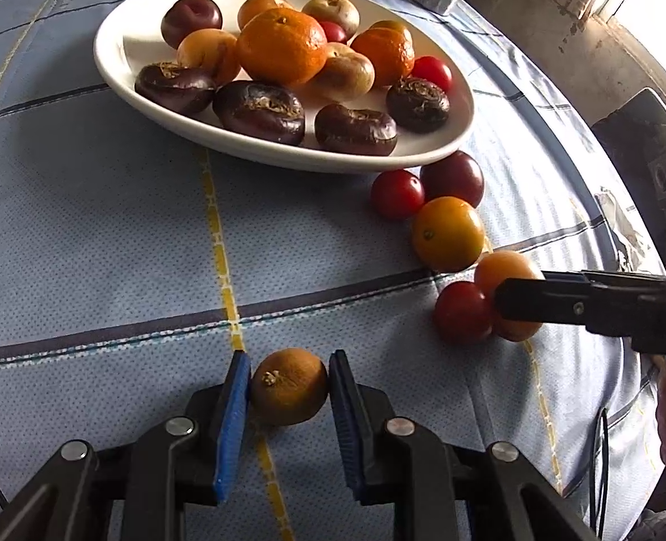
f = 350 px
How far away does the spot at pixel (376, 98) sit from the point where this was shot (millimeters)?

214

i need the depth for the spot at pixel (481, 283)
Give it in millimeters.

158

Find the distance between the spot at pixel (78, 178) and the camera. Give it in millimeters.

136

